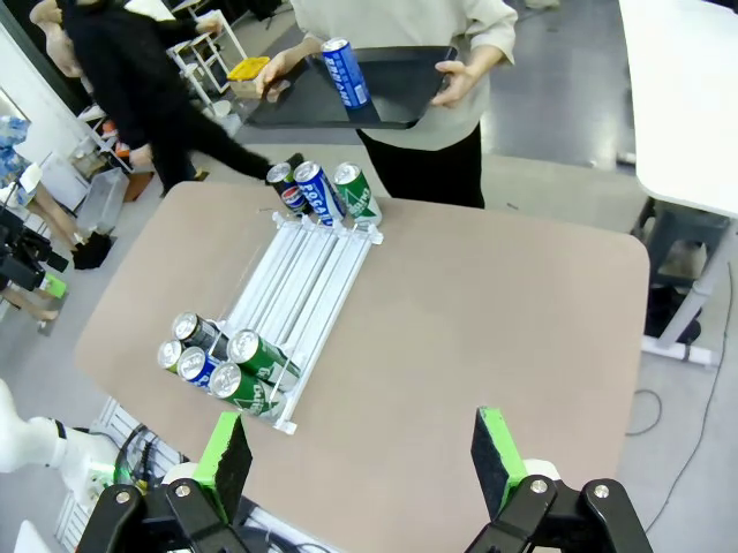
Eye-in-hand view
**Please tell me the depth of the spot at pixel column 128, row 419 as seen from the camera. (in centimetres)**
The spot at pixel column 128, row 419 sits about 89.5 cm away.

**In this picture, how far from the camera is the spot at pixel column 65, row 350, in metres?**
Its depth is about 2.359 m.

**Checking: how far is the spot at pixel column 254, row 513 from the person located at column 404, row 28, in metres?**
It comes to 0.946 m.

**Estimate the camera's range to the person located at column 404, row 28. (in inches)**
Depth: 25.9 in.

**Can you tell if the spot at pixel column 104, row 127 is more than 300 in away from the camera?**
no

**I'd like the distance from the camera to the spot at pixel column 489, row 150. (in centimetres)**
Looks like 204.0 cm.

